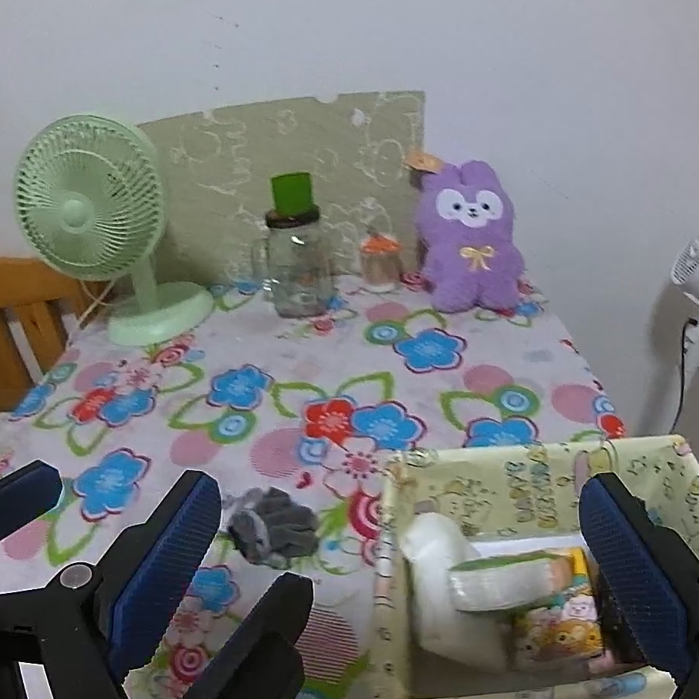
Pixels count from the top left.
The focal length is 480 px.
Quick one: tapping the purple plush rabbit to move it nearer the green fan. left or right side, as seen in the image?
=> Right
If you kept only the pixel columns with index above width / 2, would the purple plush rabbit still be visible?
=> Yes
For someone being photographed and looking back at this camera, is the green fan on their right or left?
=> Right
